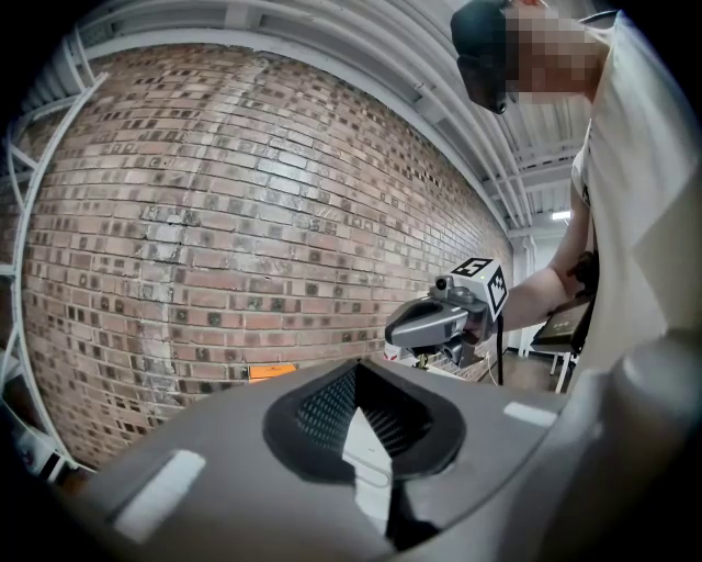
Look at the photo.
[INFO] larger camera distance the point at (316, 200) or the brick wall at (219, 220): point at (316, 200)
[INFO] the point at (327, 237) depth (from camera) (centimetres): 63.4
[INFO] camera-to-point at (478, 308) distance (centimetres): 17.1
